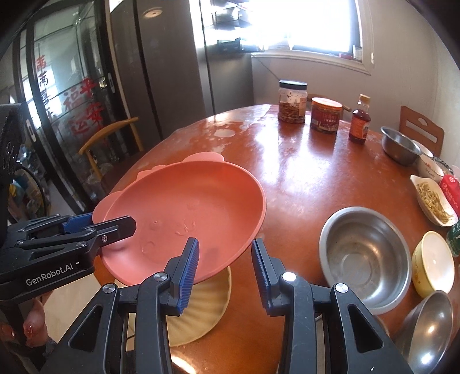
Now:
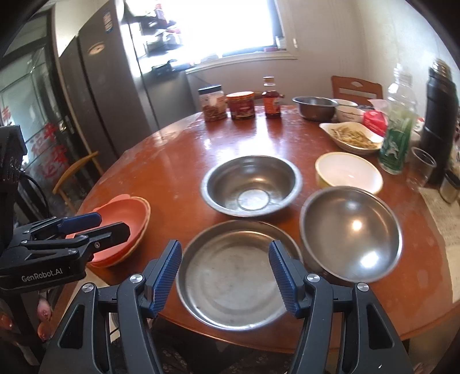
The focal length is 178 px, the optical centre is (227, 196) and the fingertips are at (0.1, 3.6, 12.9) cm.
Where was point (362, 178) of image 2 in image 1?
[440, 265]
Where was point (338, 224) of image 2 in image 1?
[422, 325]
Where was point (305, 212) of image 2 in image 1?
[412, 317]
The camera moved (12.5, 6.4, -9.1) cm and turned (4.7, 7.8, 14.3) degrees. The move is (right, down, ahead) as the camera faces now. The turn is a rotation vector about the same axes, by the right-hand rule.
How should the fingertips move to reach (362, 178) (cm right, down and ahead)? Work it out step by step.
In image 1: (440, 265)
Lens distortion: too large to triangulate
Estimated depth: about 23.3 cm
Right of the camera: about 22.7 cm
Down from the camera: about -3.0 cm
From the fingertips = (right, down, depth) - fingertips = (22.7, -3.0, 23.3) - (0.1, 3.6, 12.9) = (22.6, -6.6, 10.4) cm
Between the fingers? no
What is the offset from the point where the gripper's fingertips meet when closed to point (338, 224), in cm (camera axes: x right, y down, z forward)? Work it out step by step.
In image 1: (422, 325)
Lens distortion: too large to triangulate
Estimated depth: about 17.0 cm
Right of the camera: about 12.6 cm
Down from the camera: about 3.1 cm
From the fingertips = (right, down, depth) - fingertips = (12.6, 3.1, 17.0) - (0.1, 3.6, 12.9) = (12.5, -0.5, 4.1) cm
Between the fingers? no
